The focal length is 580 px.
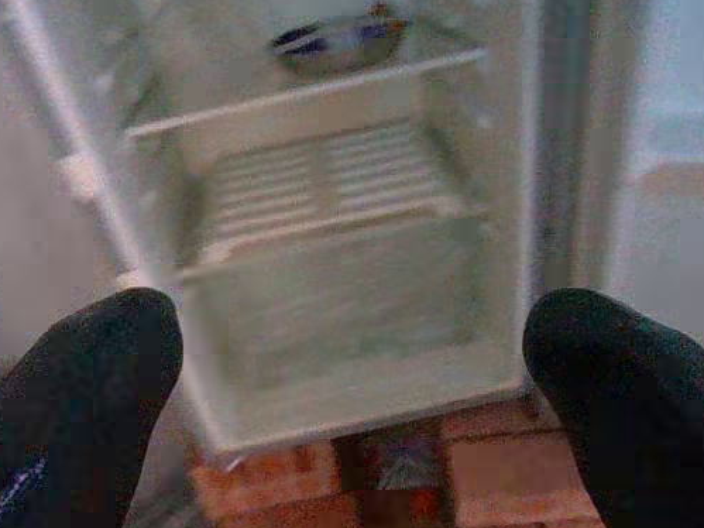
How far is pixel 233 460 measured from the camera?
29.35 inches

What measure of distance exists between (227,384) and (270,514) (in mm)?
223

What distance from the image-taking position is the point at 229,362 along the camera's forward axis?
2.497ft

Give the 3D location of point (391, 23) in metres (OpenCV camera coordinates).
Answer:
(0.039, -0.242, 0.592)

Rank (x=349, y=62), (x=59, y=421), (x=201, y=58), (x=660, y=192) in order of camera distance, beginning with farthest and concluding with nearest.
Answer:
(x=201, y=58) > (x=349, y=62) > (x=660, y=192) > (x=59, y=421)

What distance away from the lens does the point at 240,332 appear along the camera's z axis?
763 millimetres

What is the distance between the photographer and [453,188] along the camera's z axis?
26.10 inches

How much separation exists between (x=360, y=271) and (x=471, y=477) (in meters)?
0.29

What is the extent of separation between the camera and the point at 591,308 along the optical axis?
0.297ft

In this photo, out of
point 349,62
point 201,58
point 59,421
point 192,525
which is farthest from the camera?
point 192,525

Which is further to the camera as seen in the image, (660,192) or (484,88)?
(484,88)

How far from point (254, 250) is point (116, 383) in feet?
1.91

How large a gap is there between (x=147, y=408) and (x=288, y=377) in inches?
28.61

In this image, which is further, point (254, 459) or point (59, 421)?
point (254, 459)

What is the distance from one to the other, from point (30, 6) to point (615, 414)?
19.89 inches

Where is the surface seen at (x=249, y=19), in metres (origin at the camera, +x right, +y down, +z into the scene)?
(-0.128, -0.302, 0.717)

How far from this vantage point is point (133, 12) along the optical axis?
0.67 m

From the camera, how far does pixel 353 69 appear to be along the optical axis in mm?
581

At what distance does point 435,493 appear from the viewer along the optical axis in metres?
0.86

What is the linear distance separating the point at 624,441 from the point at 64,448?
0.230ft

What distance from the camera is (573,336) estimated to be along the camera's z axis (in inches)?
3.51

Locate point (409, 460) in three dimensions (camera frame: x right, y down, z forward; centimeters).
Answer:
(9.2, 31.6, 91.6)
